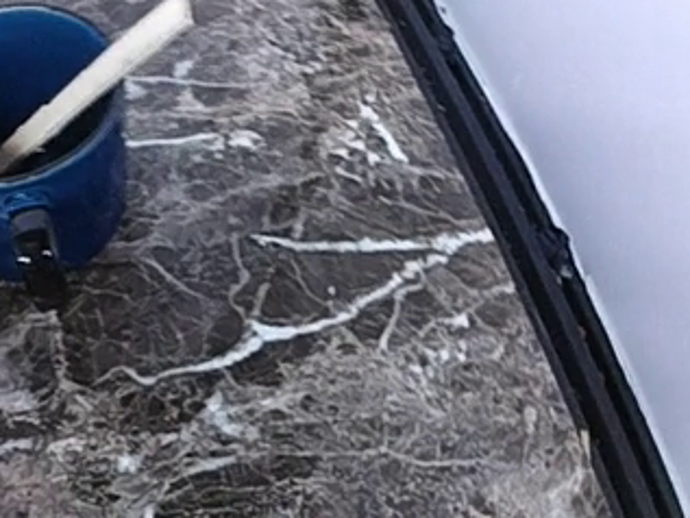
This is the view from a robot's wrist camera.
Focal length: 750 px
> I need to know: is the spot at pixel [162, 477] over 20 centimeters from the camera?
yes
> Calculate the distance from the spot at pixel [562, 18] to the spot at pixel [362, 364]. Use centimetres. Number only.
23.0
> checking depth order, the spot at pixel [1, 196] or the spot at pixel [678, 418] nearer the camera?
spot at pixel [1, 196]
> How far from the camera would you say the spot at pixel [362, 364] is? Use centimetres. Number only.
31.9
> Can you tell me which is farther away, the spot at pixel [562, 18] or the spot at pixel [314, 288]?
spot at pixel [562, 18]
